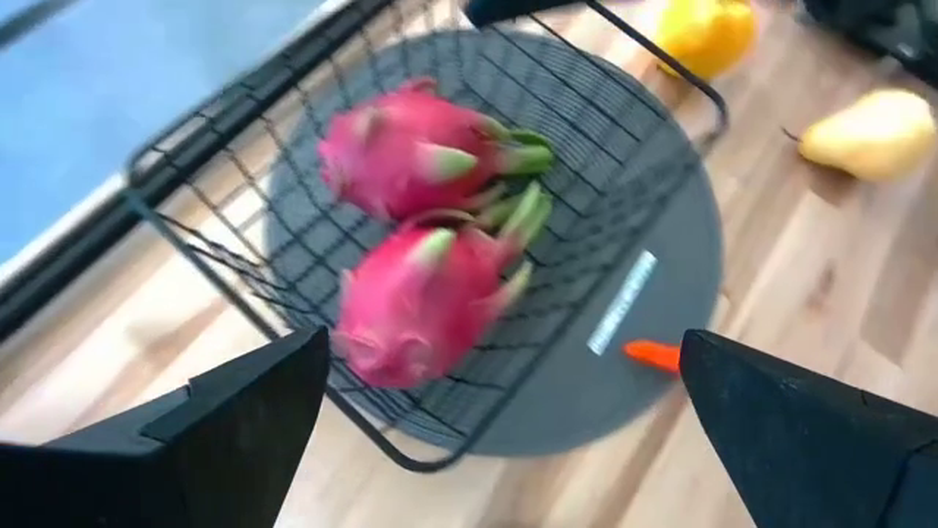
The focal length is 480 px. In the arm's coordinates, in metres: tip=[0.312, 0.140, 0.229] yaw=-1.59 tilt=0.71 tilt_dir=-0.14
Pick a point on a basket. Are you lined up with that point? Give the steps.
Basket: pixel (252, 219)
Going straight down, the gripper lands at: (453, 413)
Gap right in the picture ≈ -0.158 m
Gap up in the picture ≈ 0.144 m
Picture right, in the arm's axes = (cos(yaw), sin(yaw)) = (cos(-1.59), sin(-1.59)) = (-0.019, -1.000)
Picture up, in the arm's axes = (-sin(yaw), cos(yaw)) = (1.000, -0.019)
Move = gap right × picture right + gap up × picture up = -0.158 × (-0.019, -1.000) + 0.144 × (1.000, -0.019) = (0.147, 0.155) m
Goal = tip + move = (0.312, 0.140) + (0.147, 0.155) = (0.459, 0.295) m
Distance to move = √(0.147² + 0.155²) = 0.214 m
Lined up (within 0.02 m)? 0.214 ≥ 0.02, so no
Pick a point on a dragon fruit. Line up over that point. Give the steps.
Dragon fruit: pixel (415, 153)
Going straight down, the gripper lands at: (453, 413)
Gap right in the picture ≈ -0.031 m
Gap up in the picture ≈ 0.154 m
Picture right, in the arm's axes = (cos(yaw), sin(yaw)) = (cos(-1.59), sin(-1.59)) = (-0.019, -1.000)
Picture up, in the arm's axes = (-sin(yaw), cos(yaw)) = (1.000, -0.019)
Move = gap right × picture right + gap up × picture up = -0.031 × (-0.019, -1.000) + 0.154 × (1.000, -0.019) = (0.155, 0.028) m
Goal = tip + move = (0.312, 0.140) + (0.155, 0.028) = (0.467, 0.168) m
Distance to move = √(0.155² + 0.028²) = 0.158 m
Lined up before moving (within 0.02 m)? 0.158 ≥ 0.02, so no
